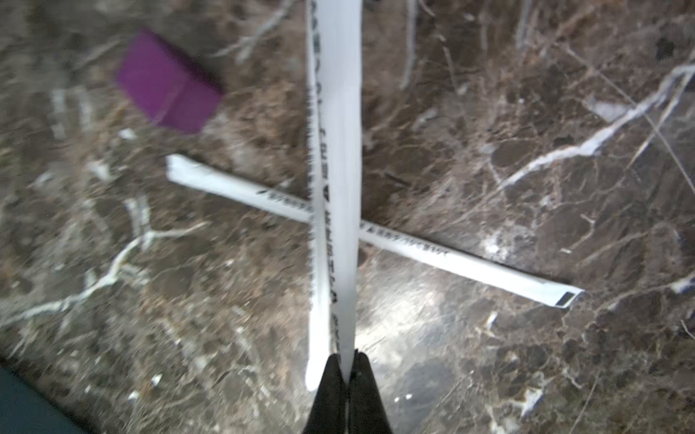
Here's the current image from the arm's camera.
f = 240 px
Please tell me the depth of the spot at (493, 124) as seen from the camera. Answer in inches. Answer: 4.9 in
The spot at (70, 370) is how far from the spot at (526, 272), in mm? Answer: 334 mm
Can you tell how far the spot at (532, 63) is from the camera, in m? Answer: 0.117 m
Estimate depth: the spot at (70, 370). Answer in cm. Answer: 19.2 cm
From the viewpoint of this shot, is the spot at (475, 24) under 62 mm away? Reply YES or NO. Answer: NO
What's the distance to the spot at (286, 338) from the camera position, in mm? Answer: 163 mm
